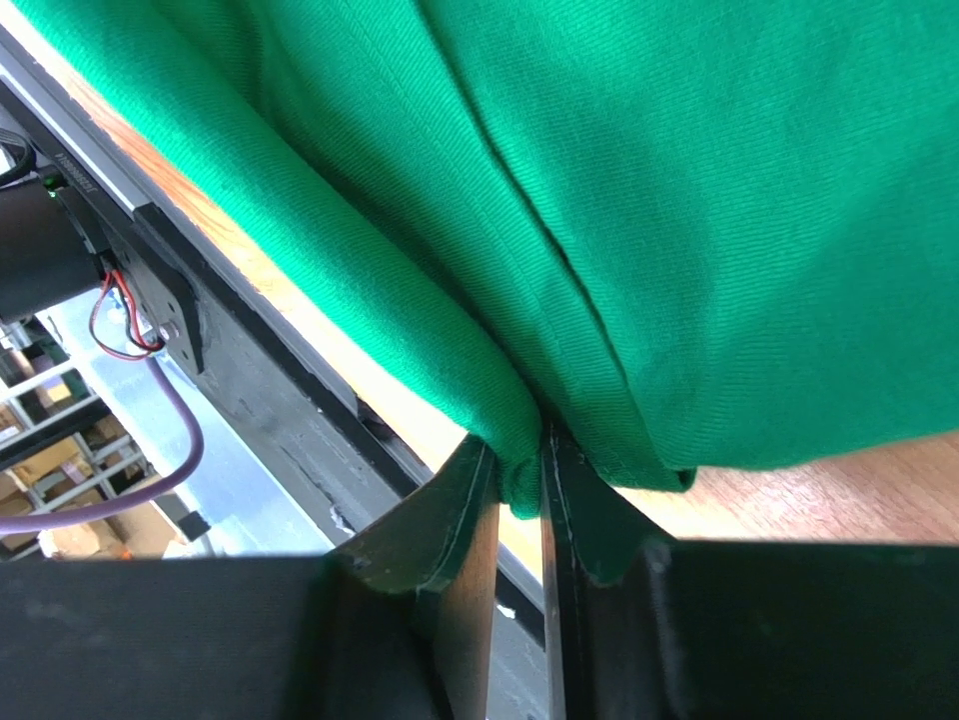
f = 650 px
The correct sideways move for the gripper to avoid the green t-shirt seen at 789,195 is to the left.
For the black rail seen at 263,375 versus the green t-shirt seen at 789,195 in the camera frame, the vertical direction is down.
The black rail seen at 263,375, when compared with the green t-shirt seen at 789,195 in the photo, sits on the left.
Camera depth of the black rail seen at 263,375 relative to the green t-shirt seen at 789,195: farther.
